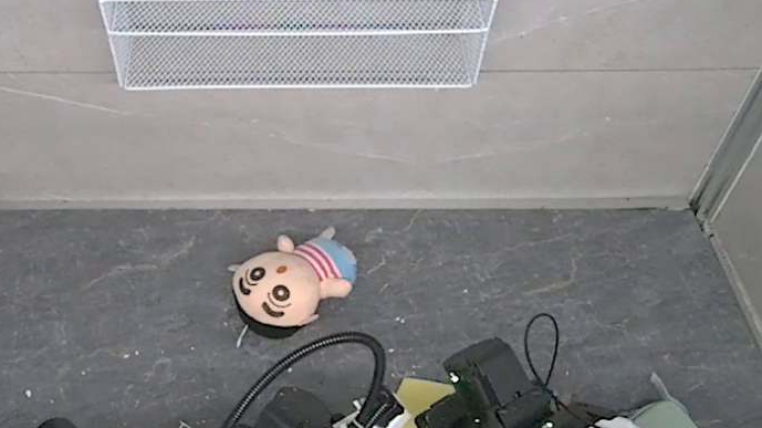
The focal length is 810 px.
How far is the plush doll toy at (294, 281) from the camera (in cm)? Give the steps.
Edge pixels: (236, 313), (353, 249)
Real span ~ 18.3 cm
Span in the image = sqrt((353 - 236)**2 + (313 - 249)**2) = 133 px
Distance from the camera = focal length * real span / span in the image = 810 * 18.3 / 133 = 111.5 cm
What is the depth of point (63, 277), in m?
1.148
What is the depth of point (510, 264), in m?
1.168
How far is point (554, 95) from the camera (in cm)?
112.0
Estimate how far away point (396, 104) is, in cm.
115.9
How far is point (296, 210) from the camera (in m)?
1.235
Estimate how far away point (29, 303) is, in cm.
111.7
